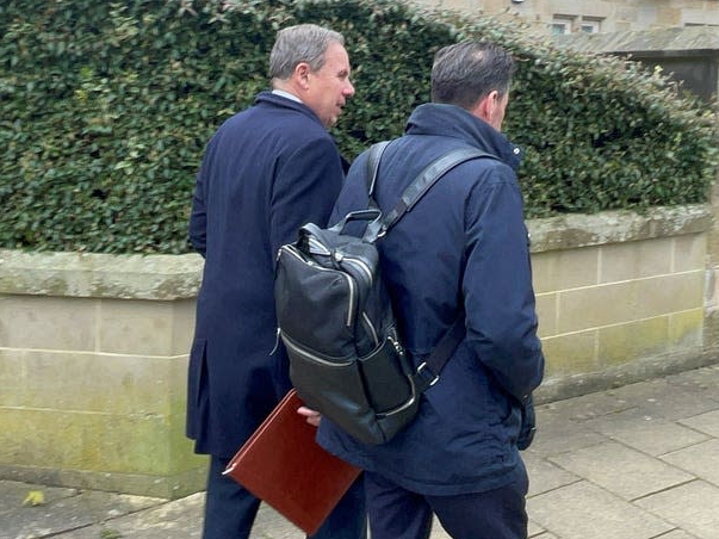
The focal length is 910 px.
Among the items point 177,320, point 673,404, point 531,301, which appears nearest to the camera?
point 531,301

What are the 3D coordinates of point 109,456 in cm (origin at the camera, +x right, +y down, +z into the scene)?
(-108, 81, 395)

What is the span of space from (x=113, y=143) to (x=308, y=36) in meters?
1.45

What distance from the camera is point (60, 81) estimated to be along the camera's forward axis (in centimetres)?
390

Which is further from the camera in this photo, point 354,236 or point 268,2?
point 268,2

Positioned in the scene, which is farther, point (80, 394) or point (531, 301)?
point (80, 394)

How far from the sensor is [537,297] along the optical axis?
492 cm

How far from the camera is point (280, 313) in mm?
2240

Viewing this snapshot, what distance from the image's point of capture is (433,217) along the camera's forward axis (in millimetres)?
2178

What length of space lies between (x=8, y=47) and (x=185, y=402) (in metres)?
1.68

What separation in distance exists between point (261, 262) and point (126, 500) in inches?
68.5

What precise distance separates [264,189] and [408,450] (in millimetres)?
890

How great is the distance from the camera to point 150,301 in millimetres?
3810

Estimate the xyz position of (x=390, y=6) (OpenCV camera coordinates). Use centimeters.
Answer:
(14, -121, 422)

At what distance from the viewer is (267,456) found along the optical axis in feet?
8.43

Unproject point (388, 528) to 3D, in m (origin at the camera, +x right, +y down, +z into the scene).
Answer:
(0.08, 0.71, 2.49)

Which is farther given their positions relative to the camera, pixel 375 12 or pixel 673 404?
pixel 673 404

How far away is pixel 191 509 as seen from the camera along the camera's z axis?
3.86m

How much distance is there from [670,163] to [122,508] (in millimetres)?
3587

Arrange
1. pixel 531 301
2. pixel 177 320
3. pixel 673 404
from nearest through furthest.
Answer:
pixel 531 301 → pixel 177 320 → pixel 673 404

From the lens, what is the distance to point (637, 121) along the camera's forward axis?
5183 mm

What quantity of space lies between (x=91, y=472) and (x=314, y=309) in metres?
2.27

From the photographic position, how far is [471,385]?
2203 mm
